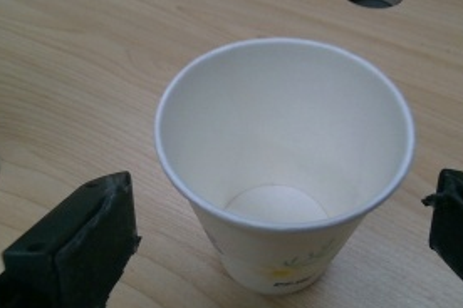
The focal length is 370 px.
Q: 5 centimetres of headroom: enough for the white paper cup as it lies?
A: no
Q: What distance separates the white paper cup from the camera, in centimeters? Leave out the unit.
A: 15.9
